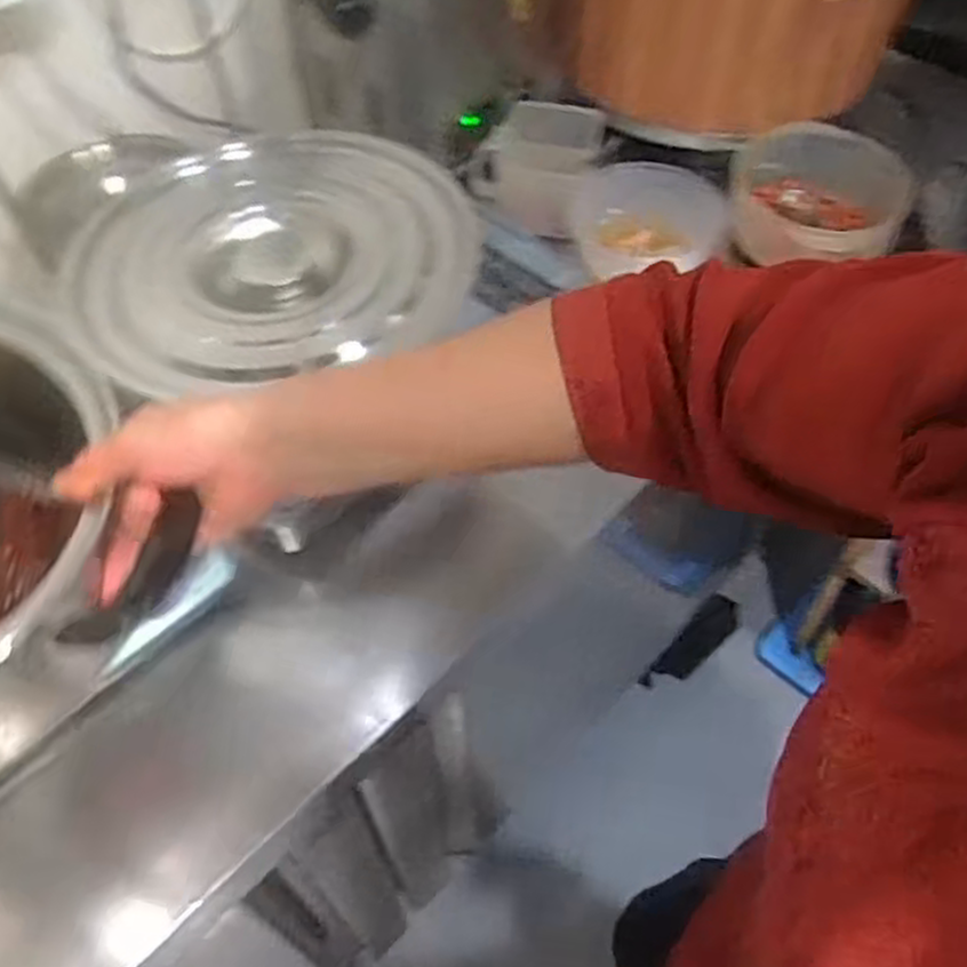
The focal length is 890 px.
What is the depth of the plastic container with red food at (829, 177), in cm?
85.1
